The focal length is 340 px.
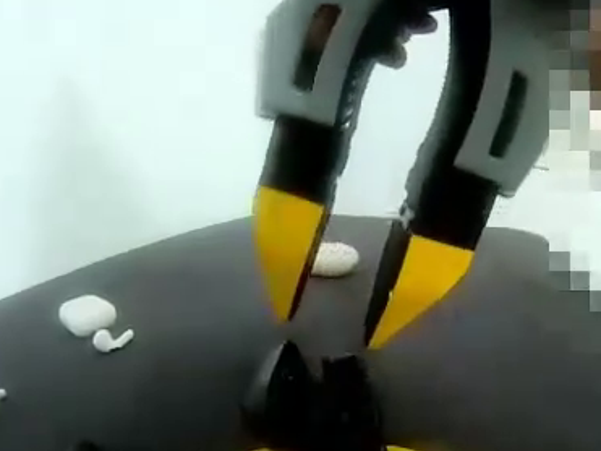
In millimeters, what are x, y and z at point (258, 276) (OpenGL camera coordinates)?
(-44, -51, -348)

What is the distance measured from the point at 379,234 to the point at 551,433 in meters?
0.46

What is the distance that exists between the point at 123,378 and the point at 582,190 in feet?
2.92

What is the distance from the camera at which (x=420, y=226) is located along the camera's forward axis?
0.288 feet

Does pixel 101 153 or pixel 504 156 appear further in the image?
pixel 101 153

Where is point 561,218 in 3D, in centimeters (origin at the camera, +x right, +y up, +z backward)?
(60.4, 4.5, -63.8)

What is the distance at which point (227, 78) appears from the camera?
0.73m

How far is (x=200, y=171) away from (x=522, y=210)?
0.73 metres

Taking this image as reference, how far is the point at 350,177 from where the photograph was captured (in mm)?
842

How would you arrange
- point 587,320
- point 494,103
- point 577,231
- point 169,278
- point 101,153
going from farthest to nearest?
point 577,231 > point 101,153 > point 169,278 > point 587,320 > point 494,103

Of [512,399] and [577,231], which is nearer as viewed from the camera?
[512,399]

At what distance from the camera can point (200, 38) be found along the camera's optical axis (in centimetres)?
63.6

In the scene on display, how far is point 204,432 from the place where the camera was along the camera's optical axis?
124 mm

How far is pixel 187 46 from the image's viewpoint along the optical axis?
2.011 feet

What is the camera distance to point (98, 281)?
14.44 inches

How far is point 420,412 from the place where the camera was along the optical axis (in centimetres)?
12.7

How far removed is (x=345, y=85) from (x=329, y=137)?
0.01 meters

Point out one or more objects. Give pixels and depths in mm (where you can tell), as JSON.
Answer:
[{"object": "dark mat", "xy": [595, 442], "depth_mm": 81}, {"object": "white case", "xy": [88, 315], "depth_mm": 226}, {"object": "black charging case", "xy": [308, 385]}]
